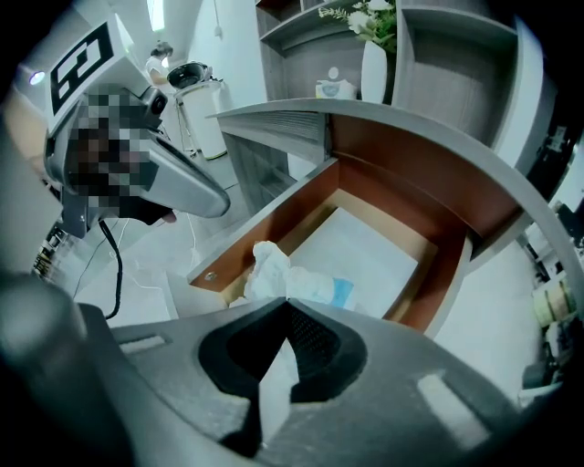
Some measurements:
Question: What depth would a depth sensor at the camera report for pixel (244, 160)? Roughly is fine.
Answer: 68 cm

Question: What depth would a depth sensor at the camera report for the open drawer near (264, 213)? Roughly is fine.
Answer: 15 cm

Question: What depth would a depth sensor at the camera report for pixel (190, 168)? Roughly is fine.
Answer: 9 cm

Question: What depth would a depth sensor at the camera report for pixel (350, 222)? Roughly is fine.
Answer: 16 cm

